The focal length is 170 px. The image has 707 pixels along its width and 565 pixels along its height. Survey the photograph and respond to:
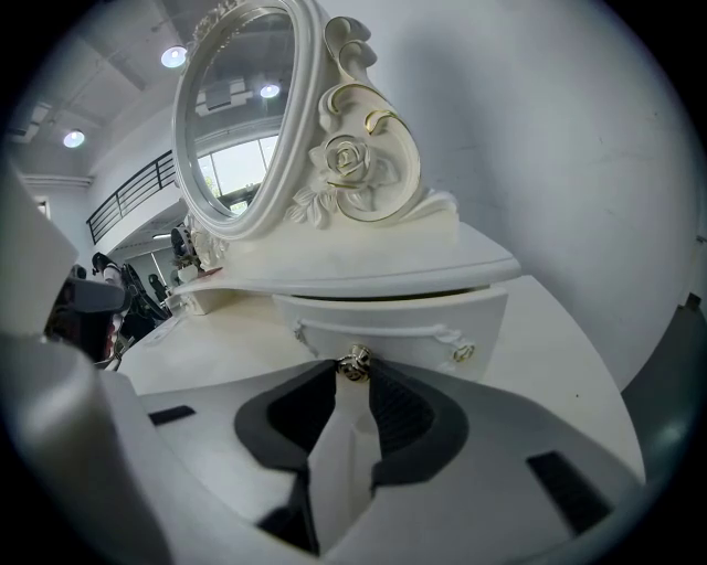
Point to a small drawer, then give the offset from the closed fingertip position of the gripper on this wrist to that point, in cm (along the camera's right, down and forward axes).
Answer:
(387, 327), offset (2.7, -2.5, -0.9)

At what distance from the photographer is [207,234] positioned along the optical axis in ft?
1.217

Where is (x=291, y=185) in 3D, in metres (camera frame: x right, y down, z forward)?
(-0.093, -0.140, 0.220)

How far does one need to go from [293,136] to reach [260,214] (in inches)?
5.48

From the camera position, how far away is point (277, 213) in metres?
0.252

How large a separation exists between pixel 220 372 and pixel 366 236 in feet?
0.880

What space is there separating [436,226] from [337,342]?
16.1cm

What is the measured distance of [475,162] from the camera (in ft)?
0.933

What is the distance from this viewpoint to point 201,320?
32.9 centimetres

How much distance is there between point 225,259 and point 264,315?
9.41 inches

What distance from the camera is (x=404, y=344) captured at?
9.8 centimetres

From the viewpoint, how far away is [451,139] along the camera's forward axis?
0.993ft

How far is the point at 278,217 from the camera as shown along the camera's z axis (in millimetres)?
260

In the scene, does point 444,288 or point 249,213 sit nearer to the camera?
point 444,288

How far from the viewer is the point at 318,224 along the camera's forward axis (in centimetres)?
23.8

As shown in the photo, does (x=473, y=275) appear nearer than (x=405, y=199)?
Yes

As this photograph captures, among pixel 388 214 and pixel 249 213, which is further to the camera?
pixel 249 213

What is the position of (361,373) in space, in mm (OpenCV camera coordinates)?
(5, 60, 99)
